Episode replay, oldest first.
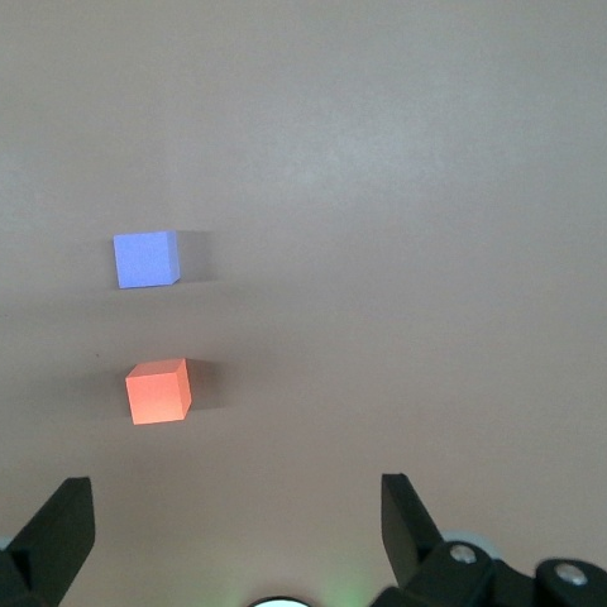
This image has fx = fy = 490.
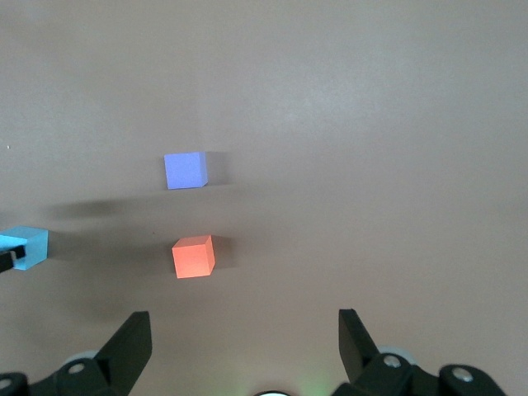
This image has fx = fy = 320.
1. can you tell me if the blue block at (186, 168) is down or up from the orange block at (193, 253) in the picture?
up
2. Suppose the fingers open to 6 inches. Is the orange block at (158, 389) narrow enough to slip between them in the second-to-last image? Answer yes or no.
yes
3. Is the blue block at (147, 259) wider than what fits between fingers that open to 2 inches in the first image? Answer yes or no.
yes
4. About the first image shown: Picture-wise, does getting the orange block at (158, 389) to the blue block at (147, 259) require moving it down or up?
up
